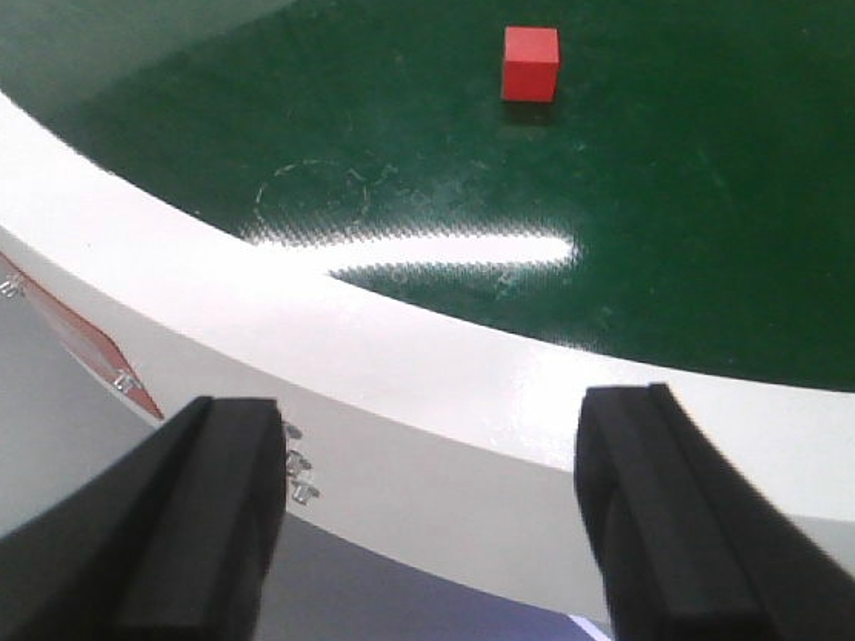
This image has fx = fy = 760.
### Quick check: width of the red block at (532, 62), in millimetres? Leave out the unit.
37

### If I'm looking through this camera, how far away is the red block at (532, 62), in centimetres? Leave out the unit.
50.4

